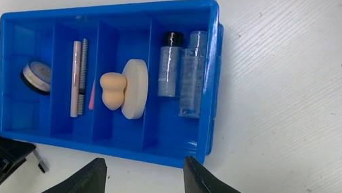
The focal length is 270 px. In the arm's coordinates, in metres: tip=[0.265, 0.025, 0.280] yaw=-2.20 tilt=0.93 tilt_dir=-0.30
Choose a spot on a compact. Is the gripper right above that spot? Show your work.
Compact: pixel (35, 75)
Going straight down, the gripper lands at: (208, 141)
Gap right in the picture ≈ -0.284 m
Gap up in the picture ≈ 0.101 m
Picture right, in the arm's axes = (cos(yaw), sin(yaw)) = (cos(-2.20), sin(-2.20)) = (-0.589, -0.808)
Picture up, in the arm's axes = (-sin(yaw), cos(yaw)) = (0.808, -0.589)
Move = gap right × picture right + gap up × picture up = -0.284 × (-0.589, -0.808) + 0.101 × (0.808, -0.589) = (0.249, 0.170) m
Goal = tip + move = (0.265, 0.025) + (0.249, 0.170) = (0.514, 0.195) m
Length of the move = √(0.249² + 0.170²) = 0.301 m
Lined up (within 0.02 m)? 0.301 ≥ 0.02, so no
